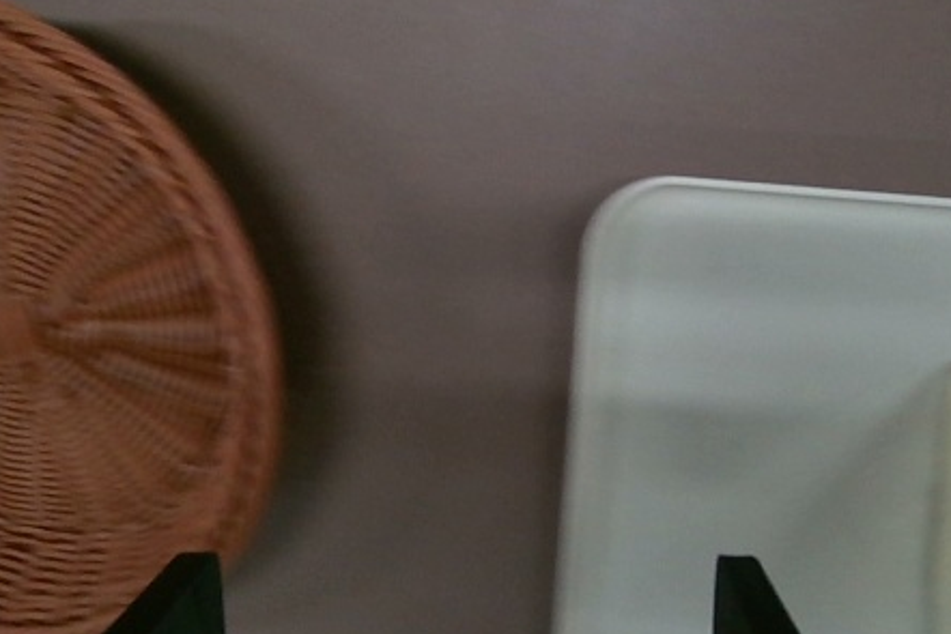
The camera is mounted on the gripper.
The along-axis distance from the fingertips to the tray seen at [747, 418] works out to 18.9 cm.
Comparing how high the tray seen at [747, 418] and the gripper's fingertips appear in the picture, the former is higher.
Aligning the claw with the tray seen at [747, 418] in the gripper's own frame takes 10.3 cm right and 3.1 cm down.
